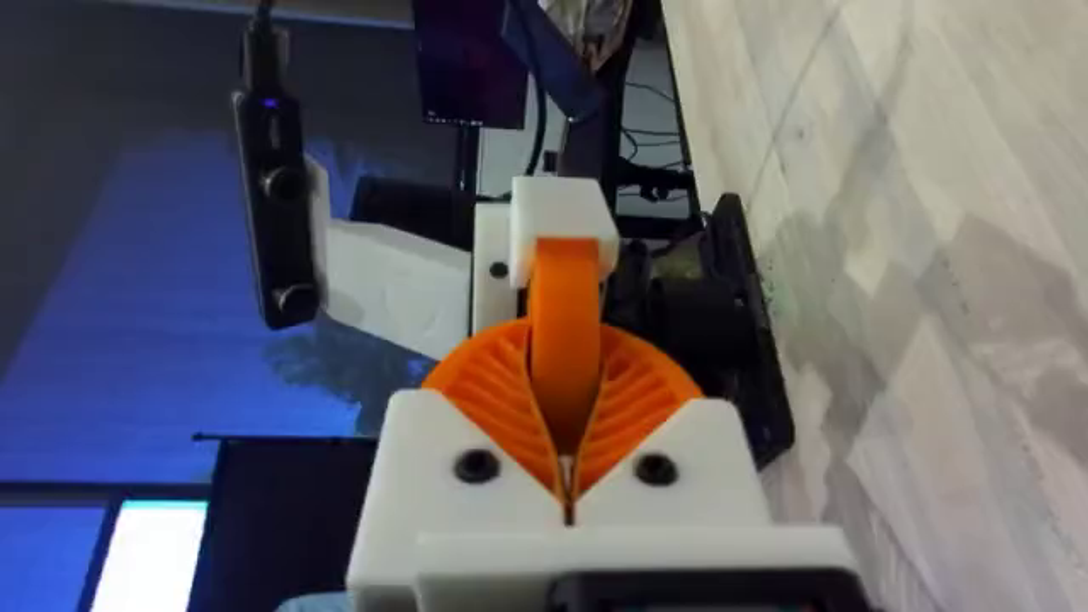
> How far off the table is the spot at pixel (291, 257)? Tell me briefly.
It's 0.288m up.
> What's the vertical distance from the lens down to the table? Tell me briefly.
It's 0.197m up.
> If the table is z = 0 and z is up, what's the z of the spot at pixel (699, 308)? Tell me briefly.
It's 0.050m up.
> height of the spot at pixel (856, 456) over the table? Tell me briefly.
It's 0.000m up.
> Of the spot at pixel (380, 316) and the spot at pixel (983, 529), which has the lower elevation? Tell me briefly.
The spot at pixel (983, 529) is lower.
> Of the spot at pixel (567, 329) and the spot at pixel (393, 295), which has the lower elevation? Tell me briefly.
The spot at pixel (567, 329) is lower.
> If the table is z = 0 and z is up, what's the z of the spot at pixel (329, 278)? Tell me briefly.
Its height is 0.269m.
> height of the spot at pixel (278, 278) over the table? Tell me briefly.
Its height is 0.294m.
